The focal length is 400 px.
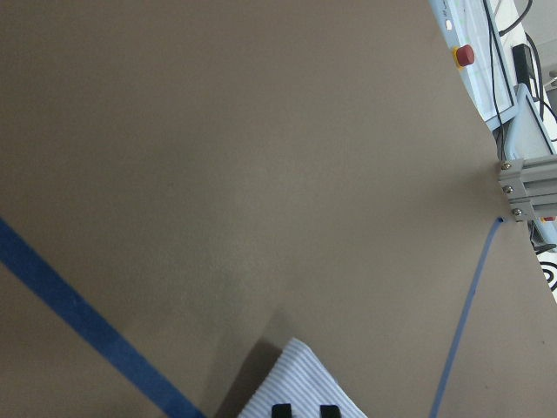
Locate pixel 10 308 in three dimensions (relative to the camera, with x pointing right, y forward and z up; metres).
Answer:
(-0.095, 0.142, -0.034)

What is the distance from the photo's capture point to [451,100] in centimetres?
39.9

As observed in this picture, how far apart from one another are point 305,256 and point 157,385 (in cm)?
10.8

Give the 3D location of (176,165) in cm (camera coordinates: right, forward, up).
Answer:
(-4.9, 19.2, 2.2)

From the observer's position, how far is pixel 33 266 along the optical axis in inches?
5.84

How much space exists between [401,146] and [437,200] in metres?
0.066

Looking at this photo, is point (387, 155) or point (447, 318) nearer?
point (387, 155)

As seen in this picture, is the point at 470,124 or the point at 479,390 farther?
the point at 470,124

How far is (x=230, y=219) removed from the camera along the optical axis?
209 mm

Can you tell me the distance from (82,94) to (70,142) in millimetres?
22

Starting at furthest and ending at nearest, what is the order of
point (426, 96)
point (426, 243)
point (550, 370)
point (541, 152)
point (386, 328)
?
point (541, 152) > point (550, 370) > point (426, 96) > point (426, 243) > point (386, 328)

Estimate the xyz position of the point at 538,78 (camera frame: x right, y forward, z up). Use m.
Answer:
(0.609, 0.945, 0.311)

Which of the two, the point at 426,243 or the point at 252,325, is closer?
the point at 252,325

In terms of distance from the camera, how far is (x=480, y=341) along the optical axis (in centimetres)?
38.3

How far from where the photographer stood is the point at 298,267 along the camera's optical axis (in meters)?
0.237

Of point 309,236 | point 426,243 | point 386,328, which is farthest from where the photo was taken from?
point 426,243

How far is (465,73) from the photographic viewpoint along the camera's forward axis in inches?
24.00

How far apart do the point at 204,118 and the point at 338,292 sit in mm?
134

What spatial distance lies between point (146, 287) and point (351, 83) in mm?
205

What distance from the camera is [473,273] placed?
0.390 meters

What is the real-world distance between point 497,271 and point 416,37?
0.829ft

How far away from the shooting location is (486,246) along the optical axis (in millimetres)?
415

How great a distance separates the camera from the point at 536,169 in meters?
0.420
